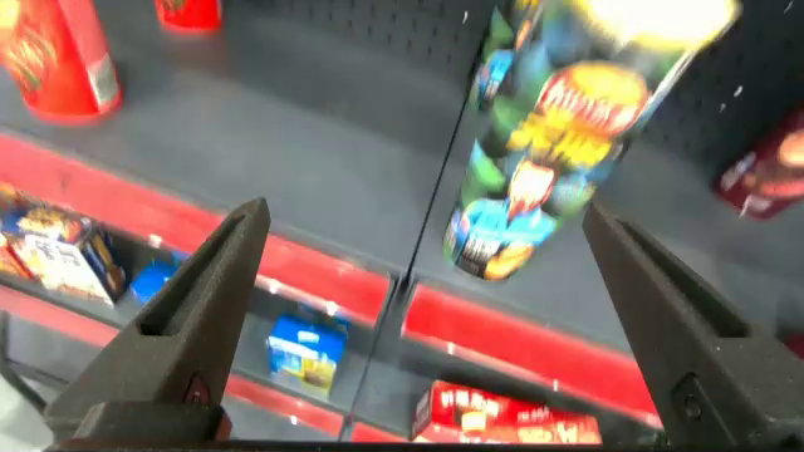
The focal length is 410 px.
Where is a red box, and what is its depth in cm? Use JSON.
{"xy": [465, 414], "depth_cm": 53.0}
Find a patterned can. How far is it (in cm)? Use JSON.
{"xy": [604, 52], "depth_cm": 17.3}
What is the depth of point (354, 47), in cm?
47.5
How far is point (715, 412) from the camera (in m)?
0.072
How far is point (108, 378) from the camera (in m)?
0.067
